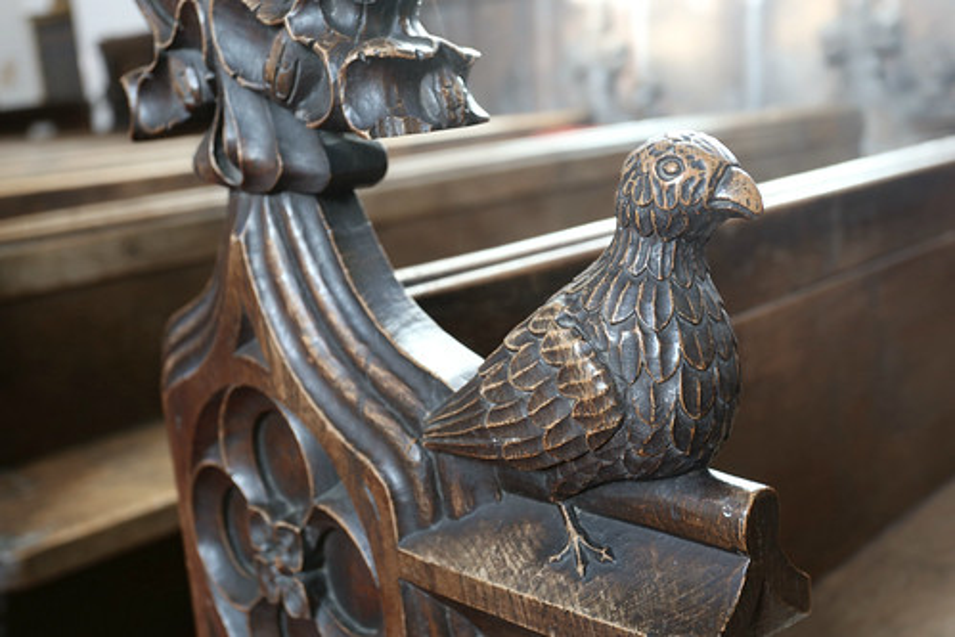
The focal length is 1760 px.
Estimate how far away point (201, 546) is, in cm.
118.4
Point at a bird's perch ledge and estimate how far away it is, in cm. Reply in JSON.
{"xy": [647, 574], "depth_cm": 88.5}
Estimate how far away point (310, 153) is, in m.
1.030
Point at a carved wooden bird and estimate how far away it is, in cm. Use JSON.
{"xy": [619, 347], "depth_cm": 87.8}
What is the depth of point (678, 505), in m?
0.888
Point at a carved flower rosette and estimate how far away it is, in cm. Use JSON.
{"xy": [280, 528], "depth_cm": 106.8}
